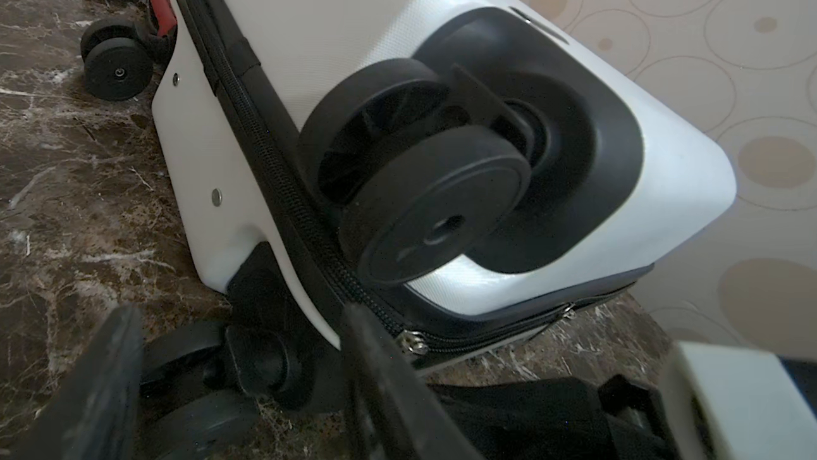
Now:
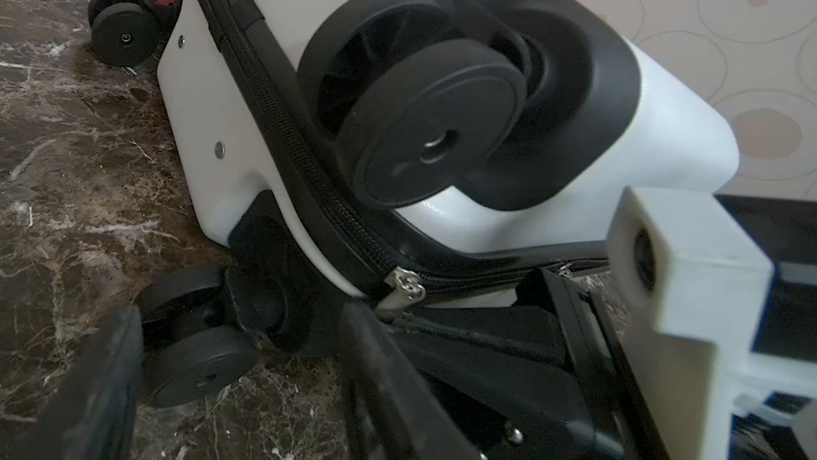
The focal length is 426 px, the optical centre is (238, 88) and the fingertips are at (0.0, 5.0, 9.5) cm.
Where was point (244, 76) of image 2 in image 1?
[241, 126]
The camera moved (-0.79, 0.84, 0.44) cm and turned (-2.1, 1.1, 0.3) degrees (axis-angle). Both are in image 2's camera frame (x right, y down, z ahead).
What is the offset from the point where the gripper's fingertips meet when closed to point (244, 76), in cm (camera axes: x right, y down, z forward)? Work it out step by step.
In image 1: (241, 126)
Lens distortion: small, but non-square pixels can throw off triangulation
Depth by eye ~ 22.8 cm
Right of the camera = (x - centre x) * depth / focal length = (244 - 238) * 22.8 / 426 = 0.3 cm
Down from the camera = (y - centre y) * depth / focal length = (76 - 88) * 22.8 / 426 = -0.6 cm
From the fingertips = (right, down, depth) - fingertips = (0.3, -0.6, 22.8) - (0.0, 5.0, 9.5) = (0.3, -5.6, 13.3) cm
Would the fingertips close on that exact spot? no
